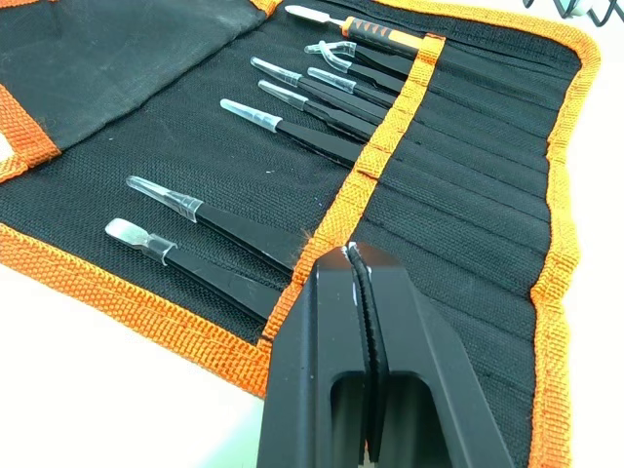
<question>What's the camera depth reading for the point at [127, 314]?
(A) 10.1 cm
(B) 5.1 cm
(C) 2.6 cm</question>
<answer>A</answer>
<question>Say the depth of the point at [340, 20].
(A) 40.4 cm
(B) 28.5 cm
(C) 57.4 cm
(D) 20.0 cm</question>
<answer>D</answer>
<question>Is the point at [66, 235] at less than 20 cm from the camera?
(A) No
(B) Yes</question>
<answer>B</answer>
<question>For my depth test, please say which of the point at [290, 29] and the point at [147, 260] is the farther object.
(A) the point at [290, 29]
(B) the point at [147, 260]</question>
<answer>A</answer>
